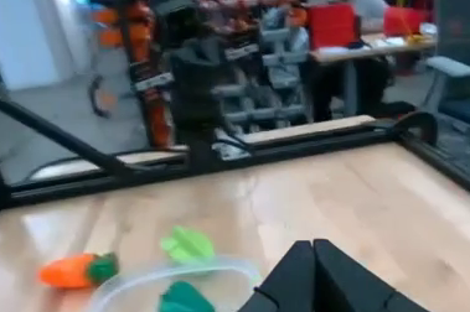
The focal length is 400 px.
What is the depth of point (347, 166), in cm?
74.1
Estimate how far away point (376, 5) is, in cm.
280.5
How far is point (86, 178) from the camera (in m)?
0.77
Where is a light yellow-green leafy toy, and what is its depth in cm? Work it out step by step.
Position in the image: (187, 247)
Opposite edges: (161, 245), (212, 245)
Size in the image = 212 - 161 = 51 px
Real size ≈ 6.3 cm
Distance = focal length * real size / size in the image = 400 * 6.3 / 51 = 49.4 cm
